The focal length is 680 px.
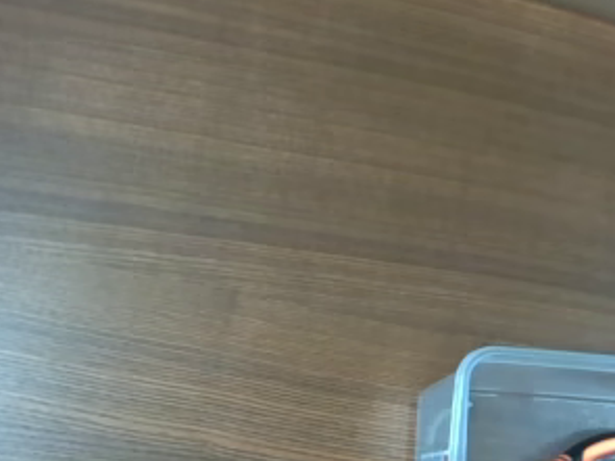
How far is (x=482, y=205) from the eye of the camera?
475mm

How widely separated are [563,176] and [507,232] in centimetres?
6.7

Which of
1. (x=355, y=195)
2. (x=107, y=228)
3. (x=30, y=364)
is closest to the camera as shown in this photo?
(x=30, y=364)

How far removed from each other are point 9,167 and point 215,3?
183 mm

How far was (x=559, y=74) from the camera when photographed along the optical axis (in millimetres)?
522

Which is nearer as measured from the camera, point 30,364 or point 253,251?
point 30,364

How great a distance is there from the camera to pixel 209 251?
0.434 metres

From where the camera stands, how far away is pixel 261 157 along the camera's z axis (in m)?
0.461

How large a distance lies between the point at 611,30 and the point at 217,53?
314mm

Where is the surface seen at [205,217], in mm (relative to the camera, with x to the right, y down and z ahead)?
(-65, -7, 441)

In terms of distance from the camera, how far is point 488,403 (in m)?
0.429

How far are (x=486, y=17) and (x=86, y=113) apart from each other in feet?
0.998

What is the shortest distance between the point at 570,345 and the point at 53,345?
33.3 centimetres

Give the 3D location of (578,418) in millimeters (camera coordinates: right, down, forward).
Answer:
(181, 125, 434)

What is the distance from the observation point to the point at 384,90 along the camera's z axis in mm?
493

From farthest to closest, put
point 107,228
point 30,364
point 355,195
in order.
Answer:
point 355,195 > point 107,228 > point 30,364

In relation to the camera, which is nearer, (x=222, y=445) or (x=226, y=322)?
(x=222, y=445)

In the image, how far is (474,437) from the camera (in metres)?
0.420

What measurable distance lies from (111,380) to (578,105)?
38.9cm

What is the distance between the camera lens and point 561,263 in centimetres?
46.9

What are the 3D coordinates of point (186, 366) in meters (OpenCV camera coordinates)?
(-0.073, 0.082, 0.407)

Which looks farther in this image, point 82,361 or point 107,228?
point 107,228

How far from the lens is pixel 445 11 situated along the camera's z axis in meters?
0.524
